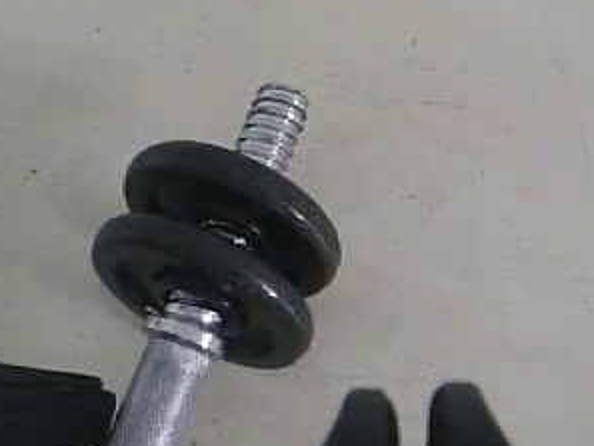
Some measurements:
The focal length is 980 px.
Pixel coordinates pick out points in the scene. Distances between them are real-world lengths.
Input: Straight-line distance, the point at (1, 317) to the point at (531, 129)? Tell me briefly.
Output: About 0.252 m.
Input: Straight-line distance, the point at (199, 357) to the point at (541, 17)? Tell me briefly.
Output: About 0.234 m.
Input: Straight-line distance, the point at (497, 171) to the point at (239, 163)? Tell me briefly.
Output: About 0.136 m.
